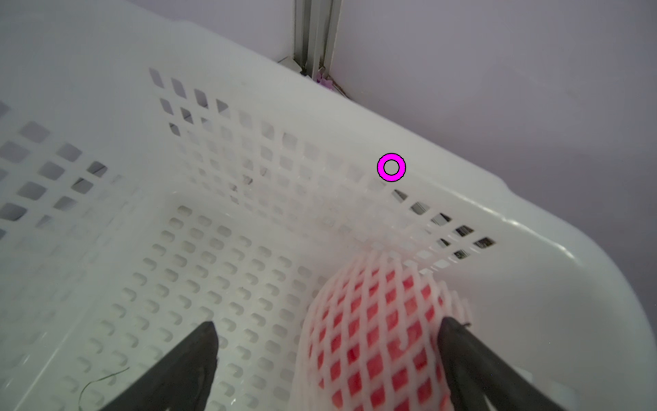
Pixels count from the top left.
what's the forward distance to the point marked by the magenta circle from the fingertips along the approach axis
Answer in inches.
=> 0.9in
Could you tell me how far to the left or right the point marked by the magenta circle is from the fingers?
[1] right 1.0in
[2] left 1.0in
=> 1
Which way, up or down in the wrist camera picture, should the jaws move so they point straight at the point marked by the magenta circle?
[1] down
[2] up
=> 2
